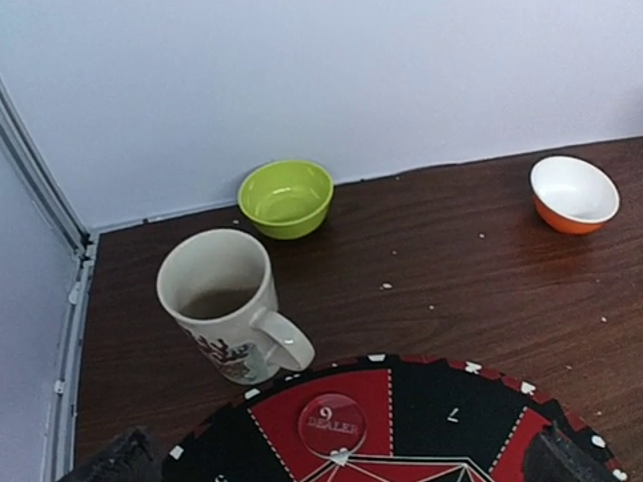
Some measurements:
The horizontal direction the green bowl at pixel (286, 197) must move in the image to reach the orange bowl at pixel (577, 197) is right.
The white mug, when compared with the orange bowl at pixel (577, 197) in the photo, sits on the left.
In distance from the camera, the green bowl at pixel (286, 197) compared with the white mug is farther.
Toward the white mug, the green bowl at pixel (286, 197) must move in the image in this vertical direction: down.
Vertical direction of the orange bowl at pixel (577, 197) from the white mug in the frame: up
